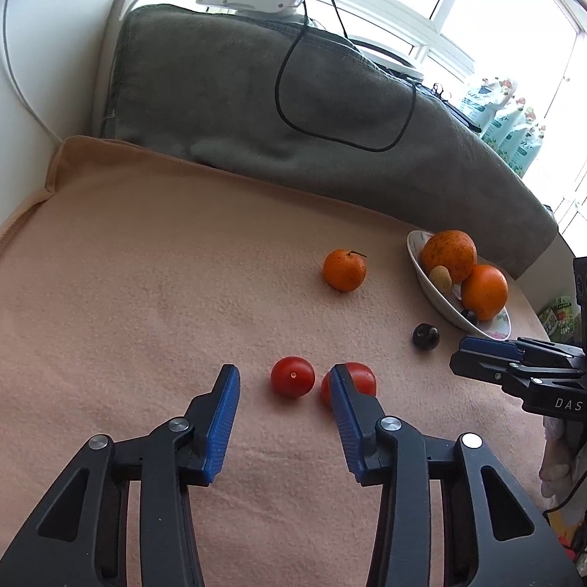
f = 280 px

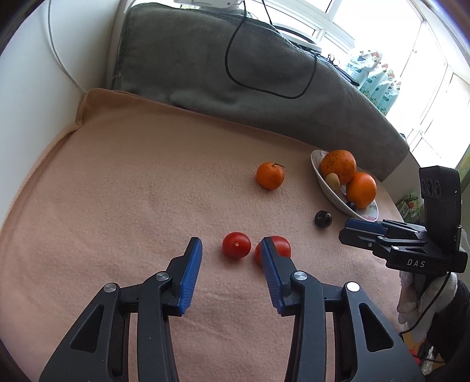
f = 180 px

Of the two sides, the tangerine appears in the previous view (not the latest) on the right.
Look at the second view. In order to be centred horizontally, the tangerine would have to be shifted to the left.
